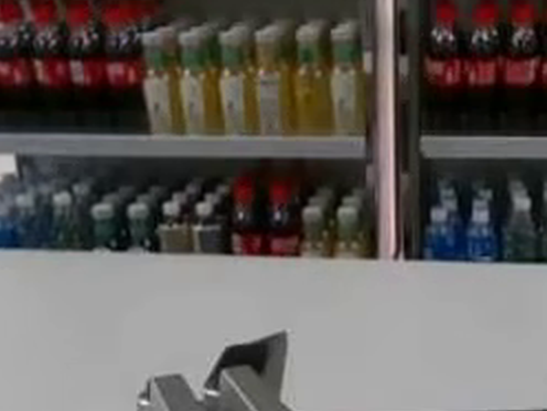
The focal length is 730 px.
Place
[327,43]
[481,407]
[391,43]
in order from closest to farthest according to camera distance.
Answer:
[481,407] → [391,43] → [327,43]

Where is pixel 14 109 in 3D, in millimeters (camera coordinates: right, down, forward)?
(-495, -187, 1610)

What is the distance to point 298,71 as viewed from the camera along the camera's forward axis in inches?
56.52

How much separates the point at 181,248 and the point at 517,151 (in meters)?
0.70

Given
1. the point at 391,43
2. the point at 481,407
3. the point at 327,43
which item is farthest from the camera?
the point at 327,43

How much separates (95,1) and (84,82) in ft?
0.97

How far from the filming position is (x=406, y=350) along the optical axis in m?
0.47

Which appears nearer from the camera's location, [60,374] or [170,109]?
[60,374]

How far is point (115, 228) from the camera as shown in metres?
1.61

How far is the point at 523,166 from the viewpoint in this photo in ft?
5.13

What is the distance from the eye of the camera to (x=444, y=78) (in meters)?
1.34

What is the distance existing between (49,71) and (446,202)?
809 millimetres

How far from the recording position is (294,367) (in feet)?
1.54

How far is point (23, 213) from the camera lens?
5.340 ft

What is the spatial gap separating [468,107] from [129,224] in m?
0.75

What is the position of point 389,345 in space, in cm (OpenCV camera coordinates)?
(7.7, 9.4, 48.3)

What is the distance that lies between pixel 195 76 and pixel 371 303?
1.01 meters

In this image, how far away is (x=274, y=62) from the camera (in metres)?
1.44

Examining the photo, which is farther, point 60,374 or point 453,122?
point 453,122

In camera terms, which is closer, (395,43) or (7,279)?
(7,279)

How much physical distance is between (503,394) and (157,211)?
127.0 centimetres

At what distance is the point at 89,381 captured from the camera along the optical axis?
0.48 metres

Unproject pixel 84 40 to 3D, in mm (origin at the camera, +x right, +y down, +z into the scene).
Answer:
(-344, -310, 1523)
